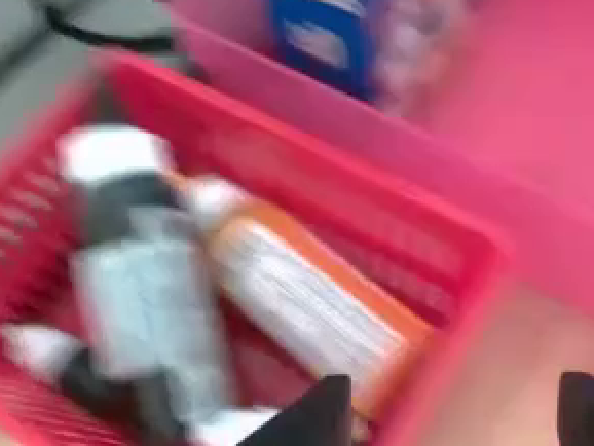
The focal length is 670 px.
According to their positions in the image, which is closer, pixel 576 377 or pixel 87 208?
pixel 576 377

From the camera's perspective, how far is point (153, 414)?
0.192 meters

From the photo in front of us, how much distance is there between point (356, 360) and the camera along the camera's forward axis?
19.0cm

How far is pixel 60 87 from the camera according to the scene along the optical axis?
1.511 meters

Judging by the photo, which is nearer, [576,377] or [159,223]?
[576,377]

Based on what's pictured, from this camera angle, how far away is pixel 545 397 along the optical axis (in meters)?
0.207

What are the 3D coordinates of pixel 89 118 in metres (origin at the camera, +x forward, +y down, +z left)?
(0.229, -0.033, 0.066)

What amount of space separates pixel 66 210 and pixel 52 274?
2.3 cm

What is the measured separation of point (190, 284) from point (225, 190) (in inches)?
1.60

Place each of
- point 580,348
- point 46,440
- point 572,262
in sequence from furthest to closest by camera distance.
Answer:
point 580,348
point 572,262
point 46,440

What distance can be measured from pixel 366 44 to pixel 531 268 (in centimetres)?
9.0

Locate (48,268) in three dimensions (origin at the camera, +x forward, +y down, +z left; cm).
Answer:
(24.1, 1.6, 8.4)

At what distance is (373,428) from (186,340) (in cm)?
5.9

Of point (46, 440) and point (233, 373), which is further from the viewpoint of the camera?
point (233, 373)

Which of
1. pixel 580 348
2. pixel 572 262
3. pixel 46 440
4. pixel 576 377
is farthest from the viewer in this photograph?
pixel 580 348

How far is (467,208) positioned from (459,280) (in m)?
0.023

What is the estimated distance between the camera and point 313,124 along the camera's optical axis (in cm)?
21.6

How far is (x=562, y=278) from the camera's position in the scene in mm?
204

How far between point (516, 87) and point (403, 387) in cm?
15.0

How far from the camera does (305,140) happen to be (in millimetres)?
205

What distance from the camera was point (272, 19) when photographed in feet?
0.774

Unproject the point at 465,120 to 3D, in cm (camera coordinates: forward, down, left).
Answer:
(26.9, -4.2, -6.9)

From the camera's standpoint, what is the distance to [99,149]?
21.3cm
